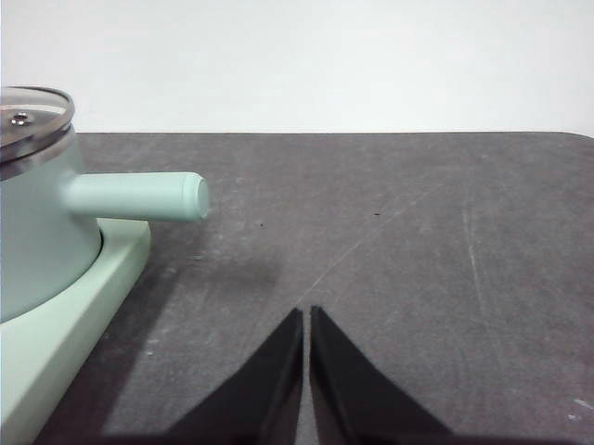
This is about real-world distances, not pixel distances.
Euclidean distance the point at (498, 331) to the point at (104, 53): 68 cm
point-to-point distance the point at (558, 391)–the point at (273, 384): 26 cm
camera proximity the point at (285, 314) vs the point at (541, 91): The point at (285, 314)
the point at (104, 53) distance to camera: 67 cm
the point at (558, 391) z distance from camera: 26 cm
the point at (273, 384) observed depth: 8 cm
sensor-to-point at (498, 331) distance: 31 cm
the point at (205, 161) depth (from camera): 61 cm
